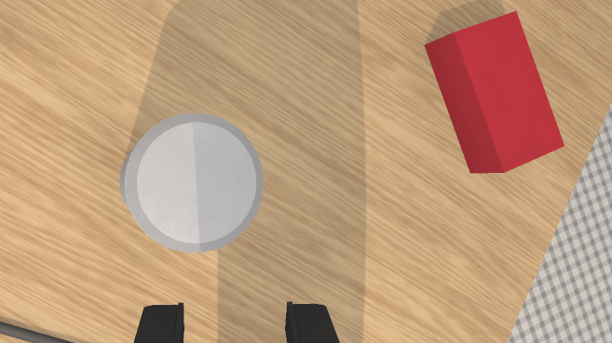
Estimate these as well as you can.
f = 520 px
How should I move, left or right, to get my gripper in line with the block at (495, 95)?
right
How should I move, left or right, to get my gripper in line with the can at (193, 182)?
left
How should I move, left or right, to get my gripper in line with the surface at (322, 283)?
right
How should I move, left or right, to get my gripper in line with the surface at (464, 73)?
right
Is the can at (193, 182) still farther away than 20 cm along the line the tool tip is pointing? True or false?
false
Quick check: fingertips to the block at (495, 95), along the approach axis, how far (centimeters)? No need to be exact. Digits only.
25
